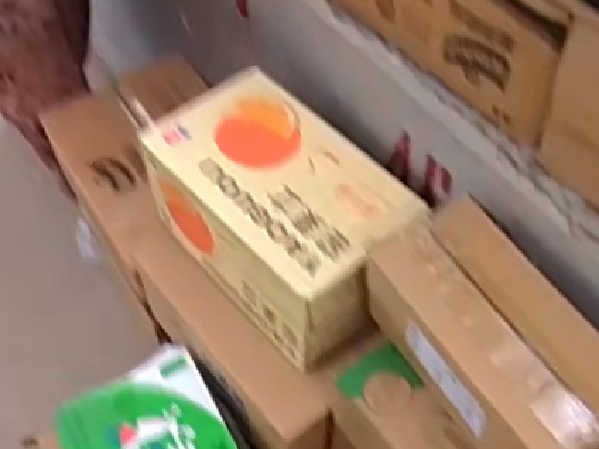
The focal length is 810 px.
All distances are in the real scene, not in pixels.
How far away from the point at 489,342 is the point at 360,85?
1.417ft

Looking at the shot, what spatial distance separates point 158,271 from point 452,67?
514 millimetres

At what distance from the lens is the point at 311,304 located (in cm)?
93.3

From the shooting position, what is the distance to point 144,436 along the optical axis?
108.7 centimetres

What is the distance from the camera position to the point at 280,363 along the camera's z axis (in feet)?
3.454

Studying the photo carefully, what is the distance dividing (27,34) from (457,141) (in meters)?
0.859

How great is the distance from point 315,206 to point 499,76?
0.268 m

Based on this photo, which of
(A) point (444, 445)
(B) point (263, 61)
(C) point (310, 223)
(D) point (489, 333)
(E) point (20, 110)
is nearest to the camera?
(D) point (489, 333)

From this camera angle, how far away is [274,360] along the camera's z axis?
1.056 m

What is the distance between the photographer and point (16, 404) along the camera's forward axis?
1.664 metres

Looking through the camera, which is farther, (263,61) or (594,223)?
(263,61)

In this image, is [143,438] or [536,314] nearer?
[536,314]

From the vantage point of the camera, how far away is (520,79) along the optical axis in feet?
2.799

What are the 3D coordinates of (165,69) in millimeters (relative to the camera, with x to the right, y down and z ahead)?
(-260, -299, 1595)

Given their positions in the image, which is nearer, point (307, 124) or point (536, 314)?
point (536, 314)

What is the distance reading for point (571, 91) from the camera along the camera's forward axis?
0.783 meters

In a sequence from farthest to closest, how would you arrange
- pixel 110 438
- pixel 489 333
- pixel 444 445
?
pixel 110 438, pixel 444 445, pixel 489 333

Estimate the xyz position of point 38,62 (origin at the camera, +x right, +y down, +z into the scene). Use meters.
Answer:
(-0.472, -0.291, 1.481)

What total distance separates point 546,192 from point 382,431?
12.49 inches

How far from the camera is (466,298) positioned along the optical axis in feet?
2.710

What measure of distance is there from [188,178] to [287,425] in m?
0.343

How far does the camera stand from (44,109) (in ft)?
5.142

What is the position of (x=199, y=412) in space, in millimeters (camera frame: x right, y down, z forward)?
(-138, 261, 1099)
